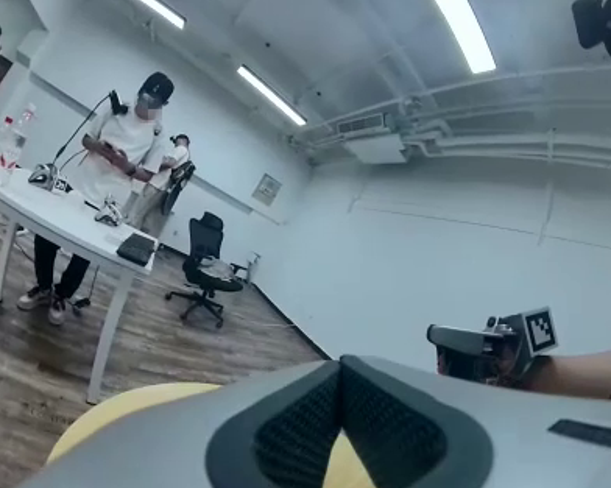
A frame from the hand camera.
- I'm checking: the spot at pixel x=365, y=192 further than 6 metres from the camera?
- nope
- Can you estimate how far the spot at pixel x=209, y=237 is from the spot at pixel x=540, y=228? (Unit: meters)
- ~3.94 metres
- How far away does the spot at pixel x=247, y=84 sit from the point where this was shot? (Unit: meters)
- ~4.15 metres
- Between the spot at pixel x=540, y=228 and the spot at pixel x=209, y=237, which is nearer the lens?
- the spot at pixel x=540, y=228
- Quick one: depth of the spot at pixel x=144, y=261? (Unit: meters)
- ~0.93 metres
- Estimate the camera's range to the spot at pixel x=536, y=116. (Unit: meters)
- ~1.83 metres
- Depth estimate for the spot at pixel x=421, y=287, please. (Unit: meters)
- ~2.55 metres
